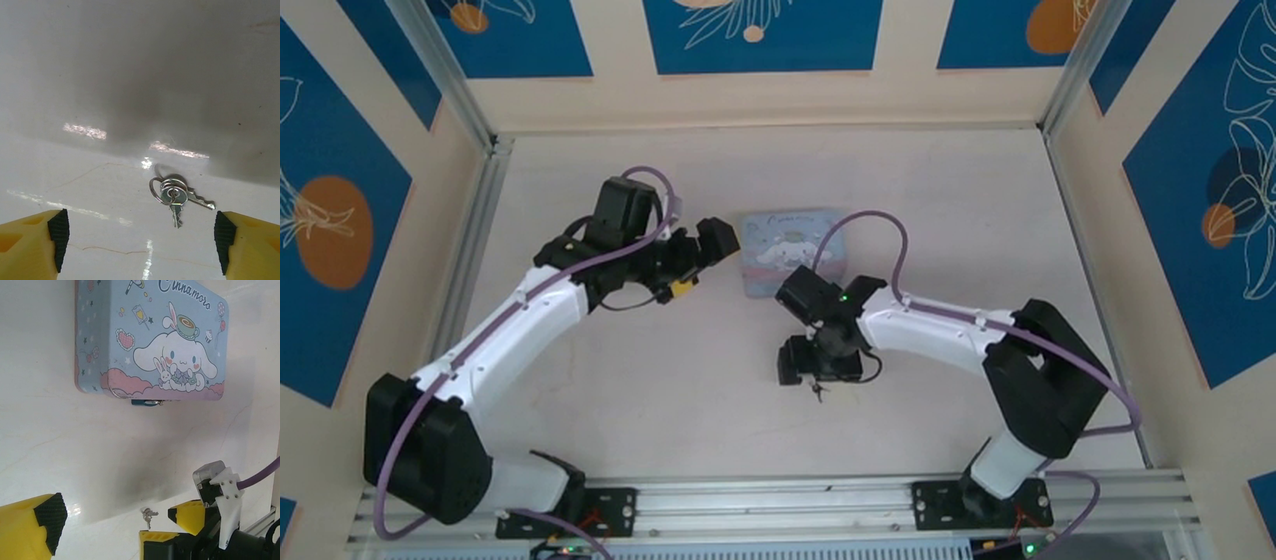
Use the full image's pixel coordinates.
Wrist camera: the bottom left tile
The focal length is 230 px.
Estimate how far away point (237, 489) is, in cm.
24.8
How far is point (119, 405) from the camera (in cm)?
28.4
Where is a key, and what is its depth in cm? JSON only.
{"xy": [148, 515], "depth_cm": 33.7}
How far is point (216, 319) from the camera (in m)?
0.281
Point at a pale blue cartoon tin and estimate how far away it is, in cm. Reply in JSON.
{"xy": [149, 338], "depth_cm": 21.3}
